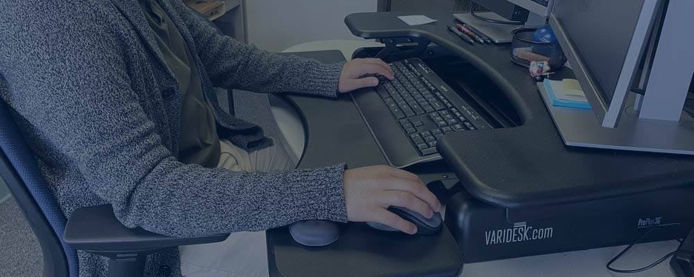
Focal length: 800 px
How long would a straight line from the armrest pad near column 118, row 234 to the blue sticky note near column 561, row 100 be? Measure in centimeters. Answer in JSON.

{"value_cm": 83}

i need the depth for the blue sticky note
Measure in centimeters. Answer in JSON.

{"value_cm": 148}

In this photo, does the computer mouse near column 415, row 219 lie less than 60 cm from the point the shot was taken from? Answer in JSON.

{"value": false}

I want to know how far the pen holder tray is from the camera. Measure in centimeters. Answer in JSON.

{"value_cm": 171}

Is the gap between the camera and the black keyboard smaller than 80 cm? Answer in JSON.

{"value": false}

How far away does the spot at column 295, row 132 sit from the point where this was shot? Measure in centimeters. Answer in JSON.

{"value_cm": 170}

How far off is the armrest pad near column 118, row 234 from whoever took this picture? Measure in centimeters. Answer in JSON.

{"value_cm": 130}

